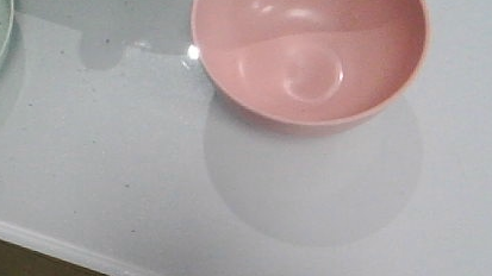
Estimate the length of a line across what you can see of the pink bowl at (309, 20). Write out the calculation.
True size ≈ 13.5 cm
Edges: (192, 27), (427, 27)
Apparent size = 427 − 192 = 235 px
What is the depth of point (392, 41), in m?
0.371
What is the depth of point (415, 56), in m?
0.336
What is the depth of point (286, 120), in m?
0.308
